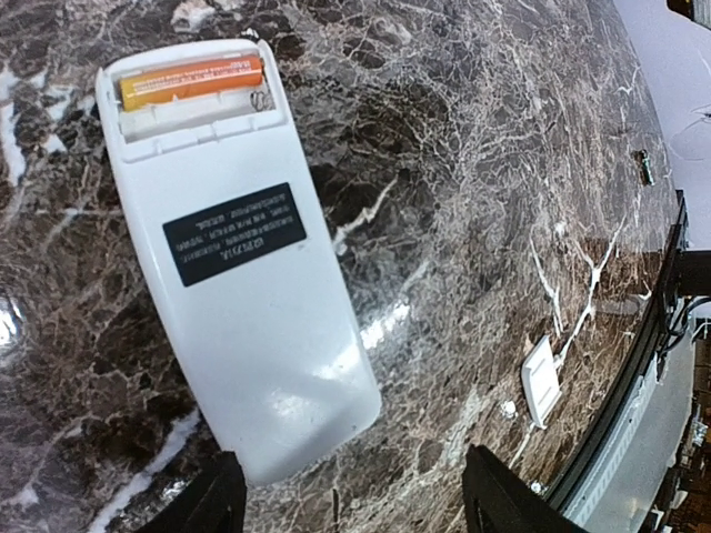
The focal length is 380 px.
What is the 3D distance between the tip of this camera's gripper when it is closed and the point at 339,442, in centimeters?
2.0

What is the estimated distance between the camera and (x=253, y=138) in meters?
0.10

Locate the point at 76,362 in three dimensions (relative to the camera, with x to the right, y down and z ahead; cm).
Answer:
(-7.8, 2.7, 8.8)

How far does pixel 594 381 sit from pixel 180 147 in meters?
0.31

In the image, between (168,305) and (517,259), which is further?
(517,259)

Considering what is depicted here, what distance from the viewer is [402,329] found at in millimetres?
147

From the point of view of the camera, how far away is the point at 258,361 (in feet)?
0.33

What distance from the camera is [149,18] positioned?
3.78 inches

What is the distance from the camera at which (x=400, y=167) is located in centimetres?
14.7

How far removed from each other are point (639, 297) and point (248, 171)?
0.39 m

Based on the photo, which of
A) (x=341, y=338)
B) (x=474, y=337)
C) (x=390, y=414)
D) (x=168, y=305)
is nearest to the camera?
(x=168, y=305)

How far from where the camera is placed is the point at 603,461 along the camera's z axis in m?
0.27

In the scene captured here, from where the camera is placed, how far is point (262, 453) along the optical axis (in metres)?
0.10

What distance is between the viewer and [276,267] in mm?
102

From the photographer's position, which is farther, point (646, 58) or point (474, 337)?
point (646, 58)

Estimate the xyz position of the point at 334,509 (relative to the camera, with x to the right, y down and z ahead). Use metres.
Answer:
(-0.005, 0.096, 0.131)

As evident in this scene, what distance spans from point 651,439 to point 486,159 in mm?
510

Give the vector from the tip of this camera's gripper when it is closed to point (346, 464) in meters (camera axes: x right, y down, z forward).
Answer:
(-0.003, 0.022, 0.041)

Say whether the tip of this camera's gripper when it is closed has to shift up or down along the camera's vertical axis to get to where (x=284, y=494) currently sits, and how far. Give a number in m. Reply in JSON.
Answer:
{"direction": "down", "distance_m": 0.028}

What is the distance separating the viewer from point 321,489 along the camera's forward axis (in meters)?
0.13

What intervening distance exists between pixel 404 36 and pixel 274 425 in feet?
0.54

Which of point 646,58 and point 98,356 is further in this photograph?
point 646,58

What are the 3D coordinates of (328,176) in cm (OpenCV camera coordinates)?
(-0.6, -3.2, 13.1)

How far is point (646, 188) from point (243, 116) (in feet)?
1.46

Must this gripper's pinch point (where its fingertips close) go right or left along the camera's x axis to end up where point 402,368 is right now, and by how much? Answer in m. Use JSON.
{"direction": "right", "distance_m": 0.020}

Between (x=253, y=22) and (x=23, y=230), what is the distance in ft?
0.34

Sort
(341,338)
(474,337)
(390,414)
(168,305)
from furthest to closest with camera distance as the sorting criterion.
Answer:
(474,337) → (390,414) → (341,338) → (168,305)
